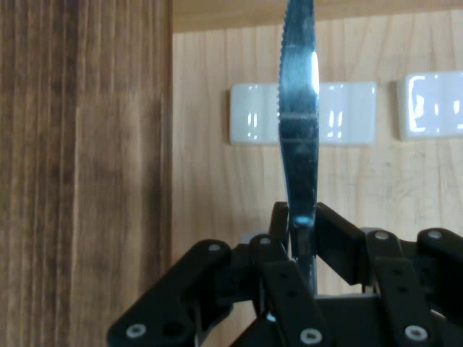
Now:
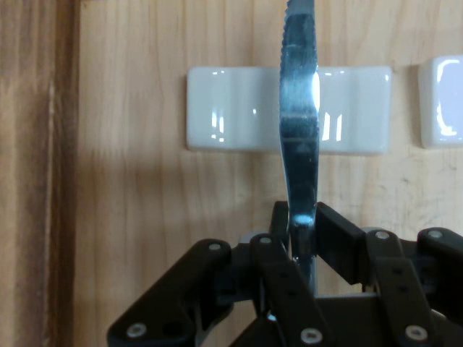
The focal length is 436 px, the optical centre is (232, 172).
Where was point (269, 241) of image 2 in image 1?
on the gripper
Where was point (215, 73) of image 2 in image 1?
[250, 87]
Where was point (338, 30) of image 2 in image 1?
[339, 56]
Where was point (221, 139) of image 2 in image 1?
[255, 137]
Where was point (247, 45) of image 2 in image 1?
[271, 68]
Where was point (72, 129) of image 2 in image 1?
[171, 123]
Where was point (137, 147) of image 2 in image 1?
[191, 143]
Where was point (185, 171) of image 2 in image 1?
[227, 160]
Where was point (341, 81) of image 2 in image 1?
[341, 93]
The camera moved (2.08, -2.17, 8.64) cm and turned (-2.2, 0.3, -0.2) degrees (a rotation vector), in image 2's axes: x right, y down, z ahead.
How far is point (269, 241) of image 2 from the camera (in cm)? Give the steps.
Same point in image 1: it moves with the camera, so can't triangulate
Estimated depth ≈ 14.9 cm
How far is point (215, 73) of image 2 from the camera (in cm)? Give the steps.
Same point in image 1: (250, 87)
Lens distortion: small
With the camera's turn undone = (250, 87) rotated by (2.2, -0.3, 0.2) degrees = (248, 70)
Disparity in x = 248 − 215 = 33 px
Pixels from centre = 248 − 232 = 16 px
Depth = (focal length × move right − pixels from centre × move ahead) ÷ disparity = (436 × 2.08 − 16 × 8.64) ÷ 33 = (906.88 − 138.24) ÷ 33 = 768.64 ÷ 33 = 23.3 cm
